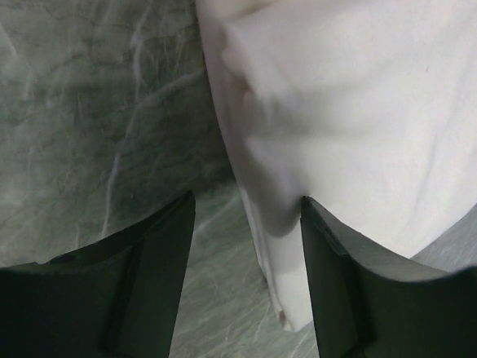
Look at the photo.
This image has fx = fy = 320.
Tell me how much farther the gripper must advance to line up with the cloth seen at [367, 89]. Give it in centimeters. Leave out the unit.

3.2

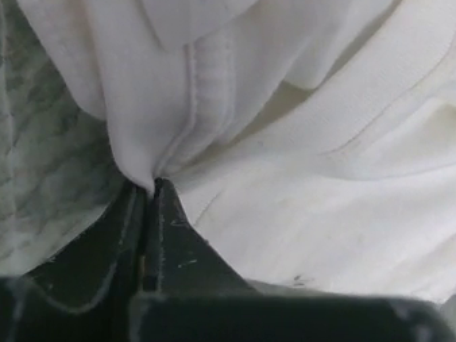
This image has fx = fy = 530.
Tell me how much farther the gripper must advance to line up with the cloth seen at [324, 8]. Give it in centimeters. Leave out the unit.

1.7

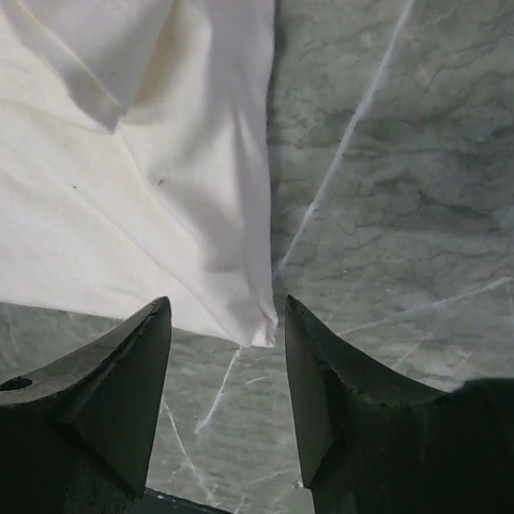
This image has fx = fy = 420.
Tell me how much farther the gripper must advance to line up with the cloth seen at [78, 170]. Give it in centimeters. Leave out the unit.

6.2

